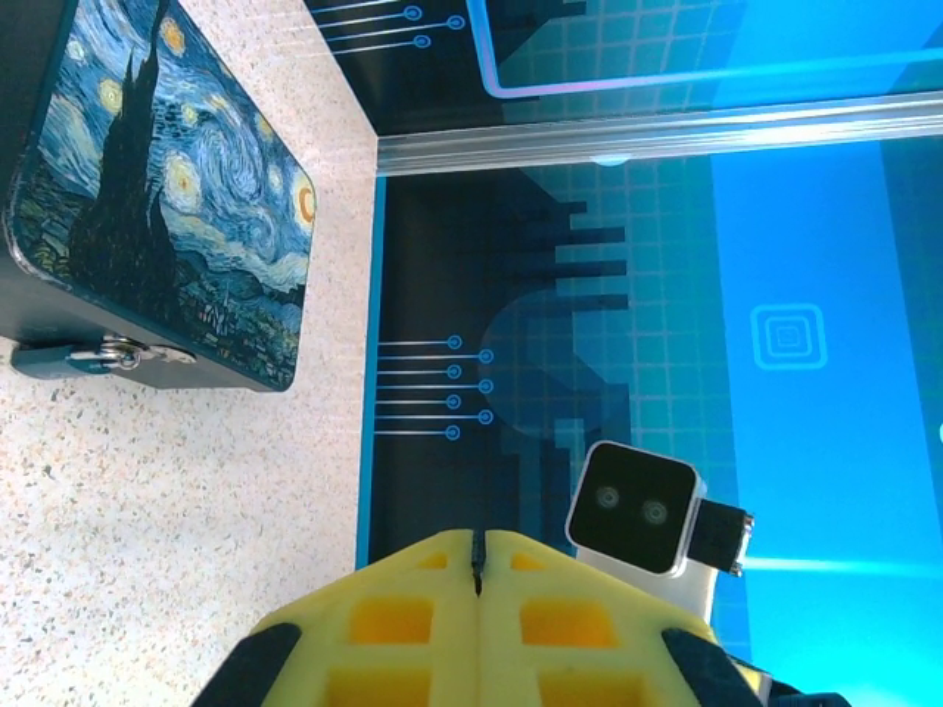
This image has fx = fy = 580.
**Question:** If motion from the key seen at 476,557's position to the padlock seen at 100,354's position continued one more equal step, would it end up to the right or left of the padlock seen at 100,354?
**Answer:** left

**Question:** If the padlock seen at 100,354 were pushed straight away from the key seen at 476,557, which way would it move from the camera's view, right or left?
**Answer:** left

